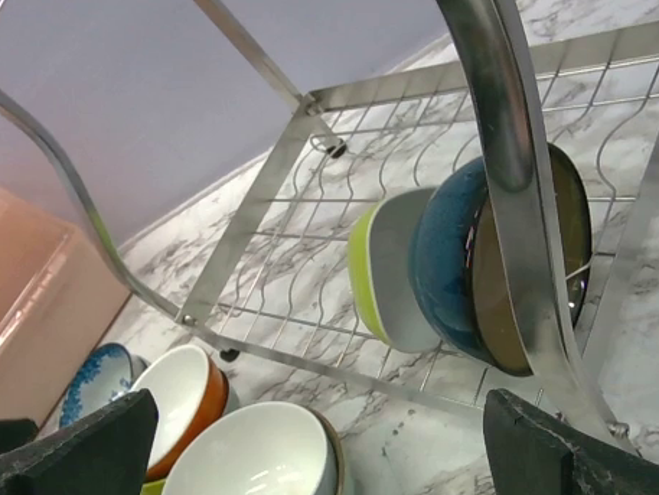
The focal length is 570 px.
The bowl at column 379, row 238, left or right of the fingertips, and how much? right: 1.2 inches
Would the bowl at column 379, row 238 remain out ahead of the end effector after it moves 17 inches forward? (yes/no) no
